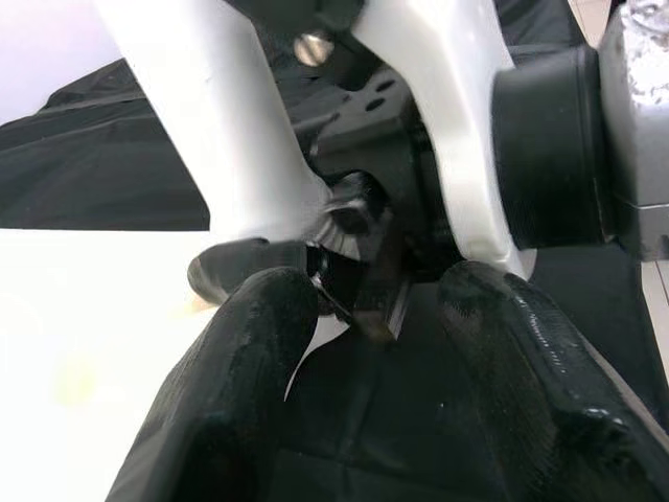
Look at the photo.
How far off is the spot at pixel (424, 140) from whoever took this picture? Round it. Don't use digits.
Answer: nine centimetres
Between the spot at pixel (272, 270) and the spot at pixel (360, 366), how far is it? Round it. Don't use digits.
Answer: ten centimetres
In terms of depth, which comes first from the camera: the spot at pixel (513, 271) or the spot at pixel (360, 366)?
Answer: the spot at pixel (513, 271)
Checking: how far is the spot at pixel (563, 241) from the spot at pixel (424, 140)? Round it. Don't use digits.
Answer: four centimetres
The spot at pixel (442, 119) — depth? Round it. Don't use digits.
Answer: eight centimetres
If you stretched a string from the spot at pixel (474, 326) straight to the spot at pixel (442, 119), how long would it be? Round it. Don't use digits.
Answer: four centimetres
